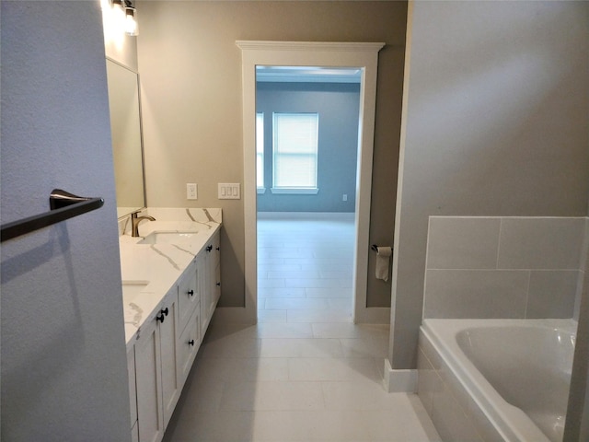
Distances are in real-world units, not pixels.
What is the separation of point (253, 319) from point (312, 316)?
1.68ft

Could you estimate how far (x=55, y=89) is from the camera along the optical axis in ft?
2.09

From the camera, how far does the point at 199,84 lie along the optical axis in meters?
2.74

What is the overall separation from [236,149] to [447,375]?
6.58 ft

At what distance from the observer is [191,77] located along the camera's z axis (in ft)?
8.97

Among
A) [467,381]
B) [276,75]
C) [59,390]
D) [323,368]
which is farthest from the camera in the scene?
[276,75]

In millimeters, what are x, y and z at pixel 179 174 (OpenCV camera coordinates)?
(-863, -350, 2859)

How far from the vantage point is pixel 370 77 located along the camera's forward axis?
275cm

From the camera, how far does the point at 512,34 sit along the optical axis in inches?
73.7

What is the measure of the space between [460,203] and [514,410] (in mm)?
1004

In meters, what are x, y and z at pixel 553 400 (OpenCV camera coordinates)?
(1.28, 0.89, 1.88)

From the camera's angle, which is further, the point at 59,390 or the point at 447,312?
the point at 447,312

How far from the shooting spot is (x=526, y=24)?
6.12 feet

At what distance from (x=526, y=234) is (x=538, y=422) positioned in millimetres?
918

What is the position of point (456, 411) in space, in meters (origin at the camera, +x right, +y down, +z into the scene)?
(0.72, 0.84, 1.68)

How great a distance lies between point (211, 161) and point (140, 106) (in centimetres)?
63

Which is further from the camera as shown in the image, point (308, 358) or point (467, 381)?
point (308, 358)

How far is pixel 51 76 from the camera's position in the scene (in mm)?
625

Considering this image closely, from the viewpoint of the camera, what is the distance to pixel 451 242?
2053 mm

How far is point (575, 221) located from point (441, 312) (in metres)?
0.86

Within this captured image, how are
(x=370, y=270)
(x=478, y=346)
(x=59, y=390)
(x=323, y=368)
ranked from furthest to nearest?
(x=370, y=270) → (x=323, y=368) → (x=478, y=346) → (x=59, y=390)

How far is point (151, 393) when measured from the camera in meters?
1.42

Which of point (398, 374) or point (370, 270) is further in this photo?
point (370, 270)
